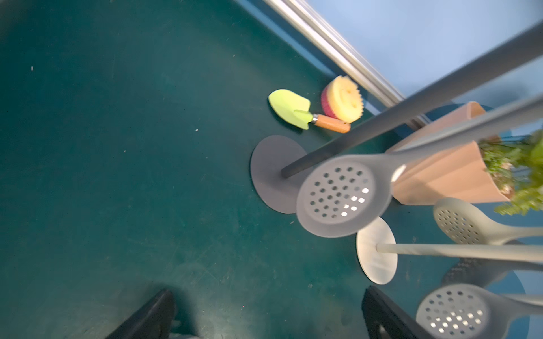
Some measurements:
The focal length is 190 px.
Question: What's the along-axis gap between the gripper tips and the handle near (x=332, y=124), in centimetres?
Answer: 35 centimetres.

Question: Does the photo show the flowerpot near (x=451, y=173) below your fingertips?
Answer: No.

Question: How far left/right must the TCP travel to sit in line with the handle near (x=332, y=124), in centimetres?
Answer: Right: 14 centimetres.

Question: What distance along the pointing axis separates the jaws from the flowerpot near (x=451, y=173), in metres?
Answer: 0.27 metres.

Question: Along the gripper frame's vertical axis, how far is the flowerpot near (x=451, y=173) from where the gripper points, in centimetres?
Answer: Down: 6 centimetres.

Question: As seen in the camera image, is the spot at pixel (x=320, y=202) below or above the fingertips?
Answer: Above.

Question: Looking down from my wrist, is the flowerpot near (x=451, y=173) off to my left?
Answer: No.

